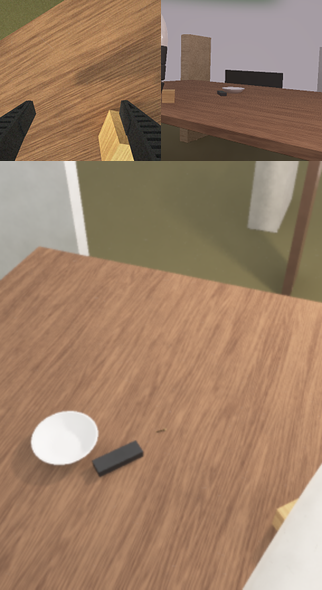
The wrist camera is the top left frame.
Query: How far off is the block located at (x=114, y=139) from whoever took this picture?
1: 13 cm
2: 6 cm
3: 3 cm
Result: 1
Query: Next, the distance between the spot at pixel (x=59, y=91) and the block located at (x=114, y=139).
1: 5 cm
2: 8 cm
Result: 2
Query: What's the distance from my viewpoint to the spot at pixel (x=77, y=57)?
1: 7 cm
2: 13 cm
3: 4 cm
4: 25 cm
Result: 2
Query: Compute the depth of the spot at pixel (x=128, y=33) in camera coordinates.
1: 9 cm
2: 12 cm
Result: 2
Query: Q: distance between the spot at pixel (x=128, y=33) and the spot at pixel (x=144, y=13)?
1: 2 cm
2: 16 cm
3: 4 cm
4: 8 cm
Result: 1
